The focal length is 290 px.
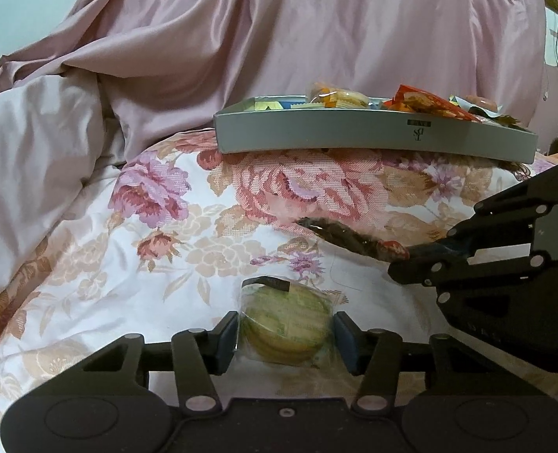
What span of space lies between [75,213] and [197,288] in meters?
0.212

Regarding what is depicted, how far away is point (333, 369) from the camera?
0.457 feet

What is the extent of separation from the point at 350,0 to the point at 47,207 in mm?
620

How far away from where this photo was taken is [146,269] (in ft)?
0.726

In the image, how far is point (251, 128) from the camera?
0.812 ft

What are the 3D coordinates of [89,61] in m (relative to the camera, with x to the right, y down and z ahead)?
(-0.234, -0.209, 0.262)

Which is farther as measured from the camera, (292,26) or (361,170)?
(292,26)

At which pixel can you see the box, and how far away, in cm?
(323, 136), 24.8 cm

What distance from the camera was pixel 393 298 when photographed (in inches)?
7.27

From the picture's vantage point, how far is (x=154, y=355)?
0.086 meters

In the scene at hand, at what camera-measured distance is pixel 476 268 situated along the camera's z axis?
0.117 meters

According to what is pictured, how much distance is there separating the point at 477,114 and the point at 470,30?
51.0cm

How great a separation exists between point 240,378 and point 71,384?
0.099 m

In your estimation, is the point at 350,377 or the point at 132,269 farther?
the point at 132,269

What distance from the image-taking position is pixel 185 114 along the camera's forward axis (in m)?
0.439

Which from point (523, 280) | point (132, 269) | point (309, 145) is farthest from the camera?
point (309, 145)

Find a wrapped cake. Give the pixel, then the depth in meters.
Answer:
(286, 323), 0.133 meters

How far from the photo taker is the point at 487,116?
0.244m

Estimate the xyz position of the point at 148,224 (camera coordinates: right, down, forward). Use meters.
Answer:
(-0.127, -0.003, 0.267)

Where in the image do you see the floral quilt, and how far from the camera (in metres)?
(136, 260), 0.232 metres
